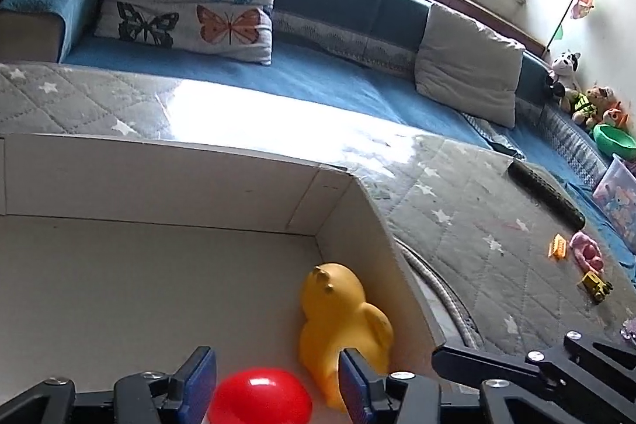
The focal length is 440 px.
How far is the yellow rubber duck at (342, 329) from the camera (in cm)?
26.7
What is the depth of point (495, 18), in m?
2.054
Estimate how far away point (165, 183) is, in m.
0.283
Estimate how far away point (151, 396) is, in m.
0.090
